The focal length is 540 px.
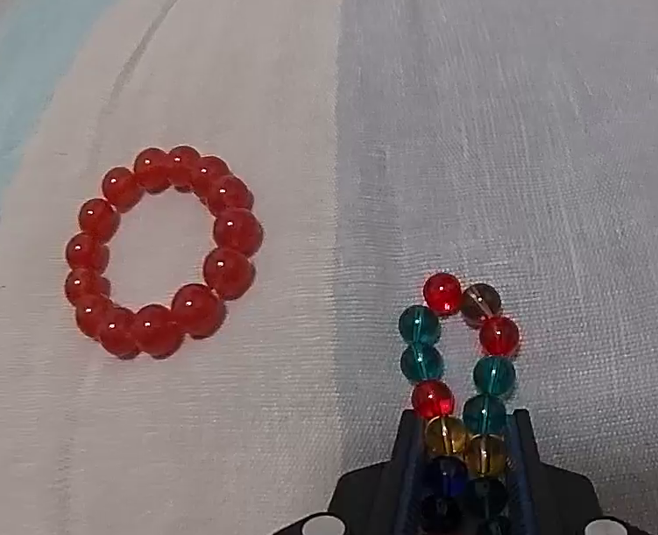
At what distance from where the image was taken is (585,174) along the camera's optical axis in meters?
0.142

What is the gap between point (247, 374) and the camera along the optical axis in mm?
140

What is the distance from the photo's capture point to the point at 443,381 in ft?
0.408

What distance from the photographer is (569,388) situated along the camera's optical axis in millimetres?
116

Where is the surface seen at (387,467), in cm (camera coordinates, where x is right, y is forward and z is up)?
(0.9, 9.0, -3.5)

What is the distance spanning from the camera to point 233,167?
17.6cm

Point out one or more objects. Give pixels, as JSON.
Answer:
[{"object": "multicolour bracelet", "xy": [461, 355]}]

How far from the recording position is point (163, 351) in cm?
14.8

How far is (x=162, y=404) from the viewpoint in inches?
5.64

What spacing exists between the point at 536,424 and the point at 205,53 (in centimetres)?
19.3

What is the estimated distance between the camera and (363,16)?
7.96 inches

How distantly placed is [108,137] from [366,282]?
5.23 inches

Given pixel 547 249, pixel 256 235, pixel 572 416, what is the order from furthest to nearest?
pixel 256 235 > pixel 547 249 > pixel 572 416

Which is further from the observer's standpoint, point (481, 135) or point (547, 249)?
point (481, 135)

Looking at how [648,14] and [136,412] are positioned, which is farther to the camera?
[648,14]

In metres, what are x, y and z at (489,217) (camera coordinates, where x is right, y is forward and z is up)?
(0.044, 0.143, 0.014)

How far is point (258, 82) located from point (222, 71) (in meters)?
0.021

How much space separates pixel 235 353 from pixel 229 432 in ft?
0.070
